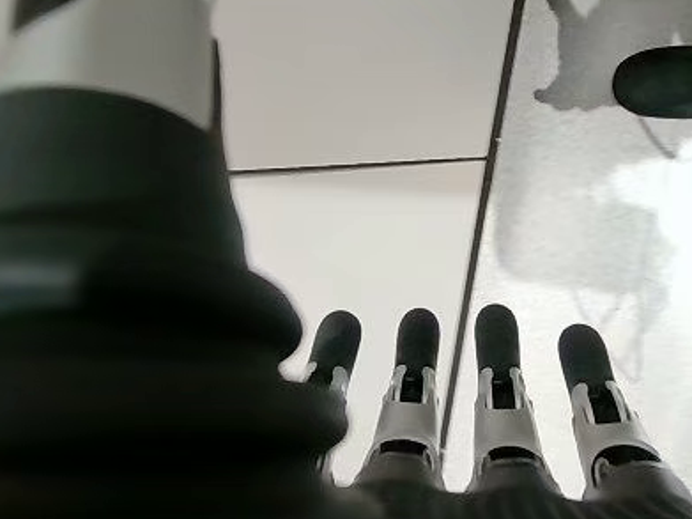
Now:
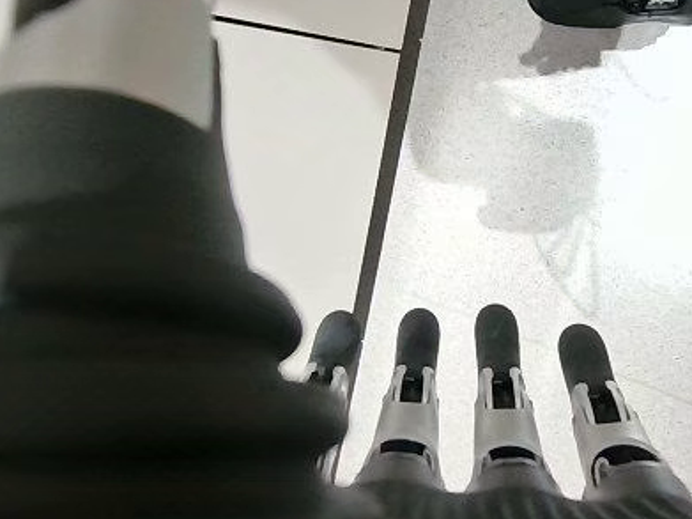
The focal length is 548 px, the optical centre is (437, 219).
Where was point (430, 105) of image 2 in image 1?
[511, 202]
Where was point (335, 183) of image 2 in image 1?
[425, 295]
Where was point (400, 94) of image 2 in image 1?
[480, 193]
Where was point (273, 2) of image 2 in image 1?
[377, 136]
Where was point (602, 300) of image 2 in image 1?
out of view
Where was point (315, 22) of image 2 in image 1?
[412, 145]
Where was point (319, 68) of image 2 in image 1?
[414, 187]
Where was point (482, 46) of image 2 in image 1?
[563, 143]
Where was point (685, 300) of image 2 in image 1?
out of view
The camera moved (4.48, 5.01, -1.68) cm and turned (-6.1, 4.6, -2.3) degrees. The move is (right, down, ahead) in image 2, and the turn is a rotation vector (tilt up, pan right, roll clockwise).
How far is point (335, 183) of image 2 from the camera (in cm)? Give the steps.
In image 1: (425, 295)
Lens distortion: small
With the camera's turn undone = (425, 295) rotated by (6.1, -4.6, 2.3) degrees = (379, 235)
Parallax in y = 235 - 183 = 52 px
Pixels from centre = 235 - 219 = 16 px
Depth = (focal length * move down - pixels from centre * move ahead) / parallax = (548 * 5.01 - 16 * (-1.68)) / 52 = (2745.48 - (-26.88)) / 52 = 2772.36 / 52 = 53.3 cm
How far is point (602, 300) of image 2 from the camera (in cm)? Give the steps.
In image 1: out of view, so can't triangulate
Estimated depth ~ 64.5 cm
